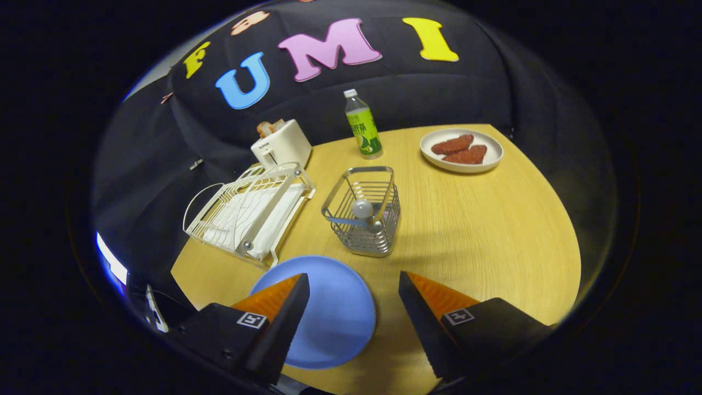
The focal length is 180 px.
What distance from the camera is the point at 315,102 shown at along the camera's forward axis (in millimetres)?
577

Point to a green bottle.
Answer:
(363, 125)

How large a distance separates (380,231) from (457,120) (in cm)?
66.8

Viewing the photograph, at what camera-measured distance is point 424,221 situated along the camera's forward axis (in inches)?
10.20

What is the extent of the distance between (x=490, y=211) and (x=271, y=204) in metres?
0.37

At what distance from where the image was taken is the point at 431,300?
0.09 meters

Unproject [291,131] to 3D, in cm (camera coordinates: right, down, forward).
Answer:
(-20.0, -26.2, 49.1)

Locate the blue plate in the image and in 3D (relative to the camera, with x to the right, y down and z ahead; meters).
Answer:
(329, 312), at (-0.033, 0.159, 0.190)

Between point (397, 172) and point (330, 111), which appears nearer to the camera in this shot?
point (397, 172)

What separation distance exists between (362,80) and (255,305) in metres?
0.72

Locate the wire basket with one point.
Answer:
(364,214)

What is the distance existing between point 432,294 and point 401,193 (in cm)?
25.1

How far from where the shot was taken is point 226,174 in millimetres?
906

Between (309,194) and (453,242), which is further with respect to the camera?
(309,194)

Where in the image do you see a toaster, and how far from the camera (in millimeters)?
(282, 143), 444 millimeters

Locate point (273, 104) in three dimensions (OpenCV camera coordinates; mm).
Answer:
(-346, -483, 582)

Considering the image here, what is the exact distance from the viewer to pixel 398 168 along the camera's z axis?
392 millimetres

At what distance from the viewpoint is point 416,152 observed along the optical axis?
1.391 feet

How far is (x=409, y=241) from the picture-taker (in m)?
0.24

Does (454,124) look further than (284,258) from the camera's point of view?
Yes

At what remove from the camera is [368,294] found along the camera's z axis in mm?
189

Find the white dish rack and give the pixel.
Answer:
[250,210]
